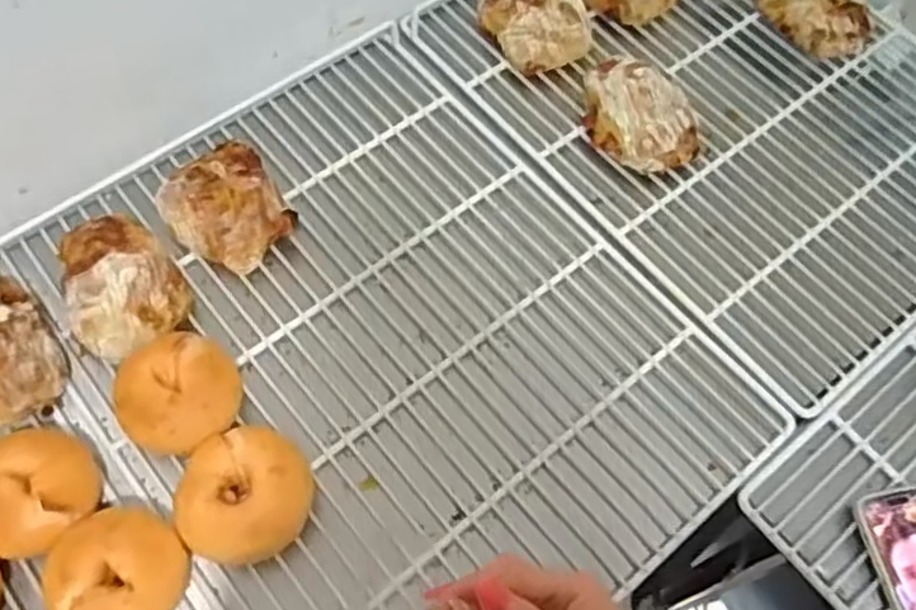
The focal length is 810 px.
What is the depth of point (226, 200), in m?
0.768
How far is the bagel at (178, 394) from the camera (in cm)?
69.8
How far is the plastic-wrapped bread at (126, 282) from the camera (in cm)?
74.3
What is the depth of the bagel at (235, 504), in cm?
66.4
